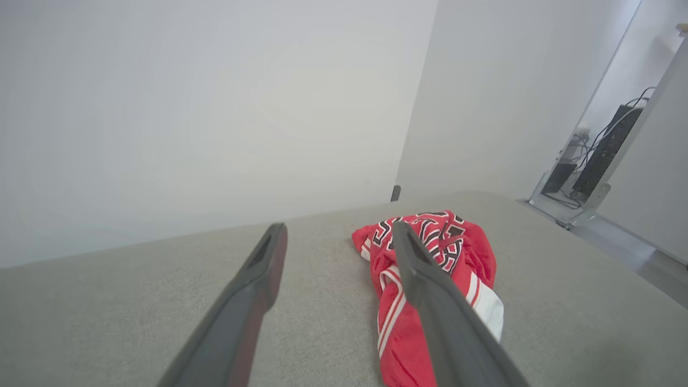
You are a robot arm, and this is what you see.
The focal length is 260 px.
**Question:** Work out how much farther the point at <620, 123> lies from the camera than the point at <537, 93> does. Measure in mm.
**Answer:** It's 396 mm deeper.

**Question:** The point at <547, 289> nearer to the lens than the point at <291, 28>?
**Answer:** Yes.

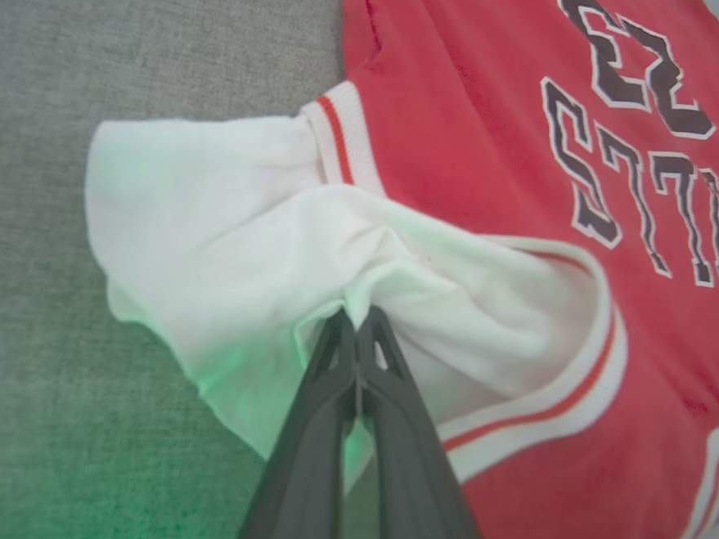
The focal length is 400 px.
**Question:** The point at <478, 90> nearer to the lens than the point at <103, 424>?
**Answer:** No.

